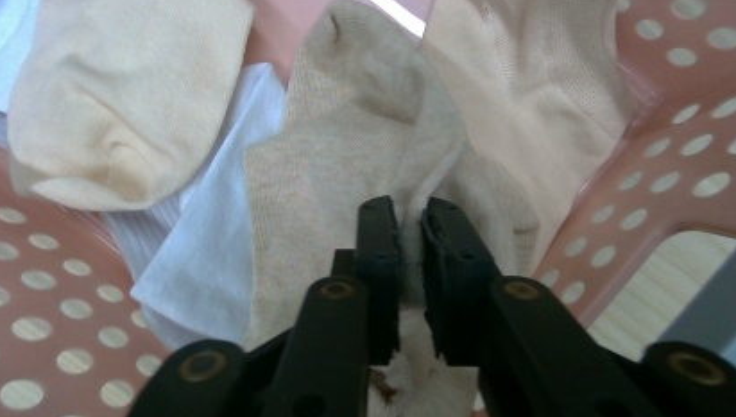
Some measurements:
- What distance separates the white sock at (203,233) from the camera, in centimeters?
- approx. 13.0 cm
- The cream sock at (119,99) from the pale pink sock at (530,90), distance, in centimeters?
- approx. 15.0 cm
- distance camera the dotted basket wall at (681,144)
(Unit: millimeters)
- approx. 125 mm
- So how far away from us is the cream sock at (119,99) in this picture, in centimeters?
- approx. 13.4 cm
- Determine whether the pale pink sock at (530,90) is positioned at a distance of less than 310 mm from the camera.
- yes
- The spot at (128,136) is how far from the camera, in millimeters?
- approx. 136 mm
